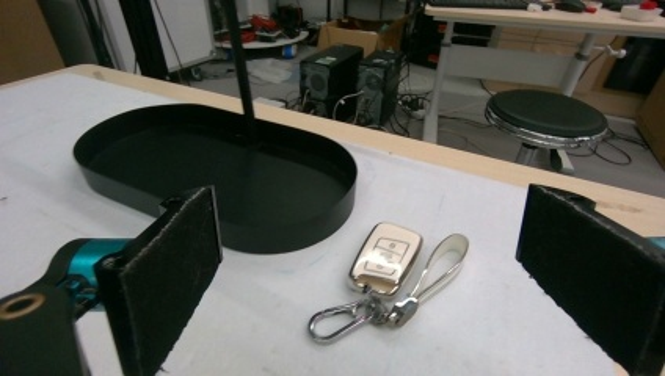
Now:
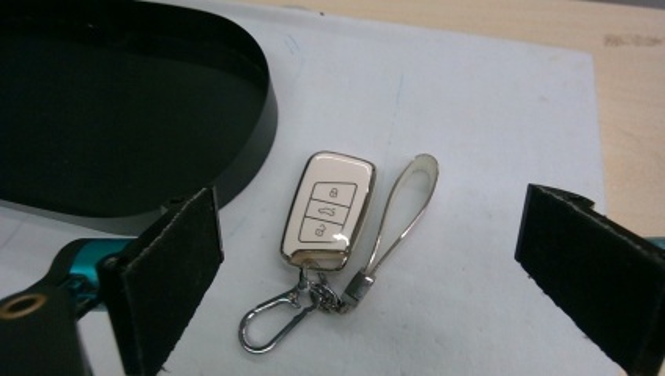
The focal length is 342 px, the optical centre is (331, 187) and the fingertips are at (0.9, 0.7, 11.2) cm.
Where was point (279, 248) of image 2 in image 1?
[348, 273]
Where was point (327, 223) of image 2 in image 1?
[385, 262]
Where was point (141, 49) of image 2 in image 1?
[268, 152]
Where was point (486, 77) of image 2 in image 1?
[505, 204]
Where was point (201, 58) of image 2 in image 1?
[306, 163]
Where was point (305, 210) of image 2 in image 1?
[370, 252]
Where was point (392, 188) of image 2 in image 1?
[434, 249]
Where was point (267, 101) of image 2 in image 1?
[351, 188]
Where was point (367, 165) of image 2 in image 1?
[417, 235]
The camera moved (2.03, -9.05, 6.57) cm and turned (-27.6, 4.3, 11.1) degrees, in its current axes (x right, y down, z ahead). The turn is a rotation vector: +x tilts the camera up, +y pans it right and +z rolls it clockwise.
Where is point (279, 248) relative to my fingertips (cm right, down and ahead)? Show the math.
In image 1: (348, 273)
Lens distortion: small
Without the rotation = (348, 273) rotated by (27.6, -4.3, -11.1) degrees = (322, 104)
Shift in y = 104 - 248 = -144 px
Pixels from centre = 104 - 187 = -83 px
Depth = (focal length × move down - pixels from centre × move ahead) / shift = (342 × (-9.05) - (-83) × 6.57) / (-144) = (-3095.1 - (-545.31)) / (-144) = -2549.79 / (-144) = 17.7 cm
Right of the camera = (x - centre x) × depth / focal length = (279 - 331) × 17.7 / 342 = -2.7 cm
Down from the camera = (y - centre y) × depth / focal length = (248 - 187) × 17.7 / 342 = 3.2 cm
From the fingertips = (right, down, depth) - fingertips = (-2.7, 3.2, 17.7) - (0.9, 0.7, 11.2) = (-3.6, 2.5, 6.5) cm
Between the fingers? no
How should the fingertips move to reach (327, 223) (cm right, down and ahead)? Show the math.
In image 1: (385, 262)
Lens distortion: small
Without the rotation = (385, 262) rotated by (27.6, -4.3, -11.1) degrees = (357, 85)
Shift in y = 85 - 223 = -138 px
Pixels from centre = 85 - 187 = -102 px
Depth = (focal length × move down - pixels from centre × move ahead) / shift = (342 × (-9.05) - (-102) × 6.57) / (-138) = (-3095.1 - (-670.14)) / (-138) = -2424.96 / (-138) = 17.6 cm
Right of the camera = (x - centre x) × depth / focal length = (327 - 331) × 17.6 / 342 = -0.2 cm
Down from the camera = (y - centre y) × depth / focal length = (223 - 187) × 17.6 / 342 = 1.9 cm
From the fingertips = (right, down, depth) - fingertips = (-0.2, 1.9, 17.6) - (0.9, 0.7, 11.2) = (-1.1, 1.2, 6.4) cm
Between the fingers? no
